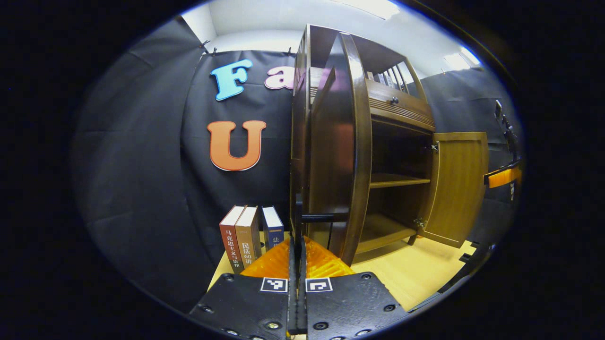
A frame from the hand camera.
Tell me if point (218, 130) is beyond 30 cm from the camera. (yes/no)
Yes.
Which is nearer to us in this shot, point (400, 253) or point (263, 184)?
The closer one is point (400, 253).
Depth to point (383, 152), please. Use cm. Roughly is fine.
Its depth is about 82 cm.
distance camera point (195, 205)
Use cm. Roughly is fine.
Looks like 72 cm.
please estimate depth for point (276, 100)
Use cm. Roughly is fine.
About 80 cm.
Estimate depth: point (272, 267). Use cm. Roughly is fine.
Close to 8 cm.
